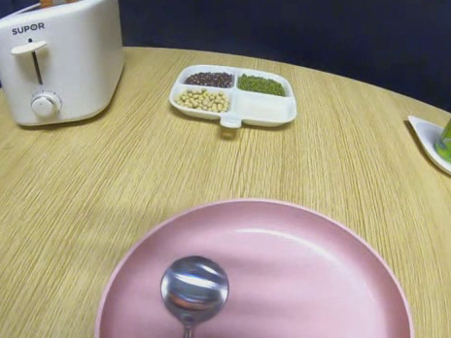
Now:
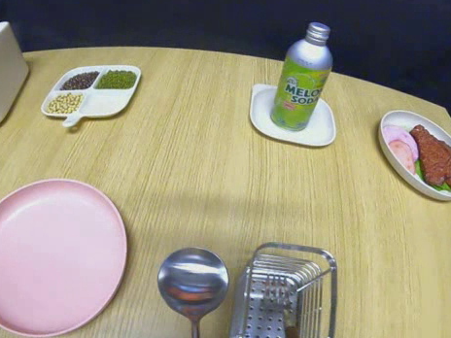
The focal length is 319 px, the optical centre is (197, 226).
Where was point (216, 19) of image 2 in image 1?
[337, 42]
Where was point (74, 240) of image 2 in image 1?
[301, 300]
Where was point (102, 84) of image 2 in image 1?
[246, 86]
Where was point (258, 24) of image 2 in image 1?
[379, 51]
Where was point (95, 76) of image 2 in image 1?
[229, 77]
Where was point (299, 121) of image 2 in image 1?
out of view
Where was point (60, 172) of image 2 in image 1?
[231, 191]
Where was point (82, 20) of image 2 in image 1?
[176, 22]
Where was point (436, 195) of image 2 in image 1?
out of view
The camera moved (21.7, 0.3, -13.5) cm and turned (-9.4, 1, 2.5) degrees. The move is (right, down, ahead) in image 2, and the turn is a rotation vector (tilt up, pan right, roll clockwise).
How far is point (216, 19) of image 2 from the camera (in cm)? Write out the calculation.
Match in image 1: (337, 42)
Lens distortion: too large to triangulate
Depth ≈ 56.5 cm
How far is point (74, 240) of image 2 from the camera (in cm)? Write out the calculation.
Match in image 1: (301, 300)
Lens distortion: too large to triangulate
Depth ≈ 35.5 cm
